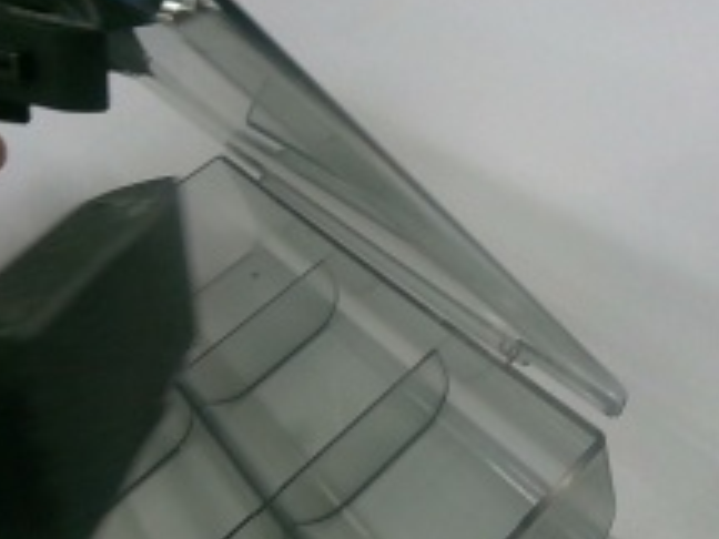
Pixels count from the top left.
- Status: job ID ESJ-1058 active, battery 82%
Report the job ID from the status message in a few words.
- ESJ-1058
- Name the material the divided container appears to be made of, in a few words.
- Clear plastic
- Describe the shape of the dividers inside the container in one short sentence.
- The dividers are thin, flat panels with a rounded corner.
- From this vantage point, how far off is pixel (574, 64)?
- 31.4 cm
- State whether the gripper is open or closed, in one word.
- Open
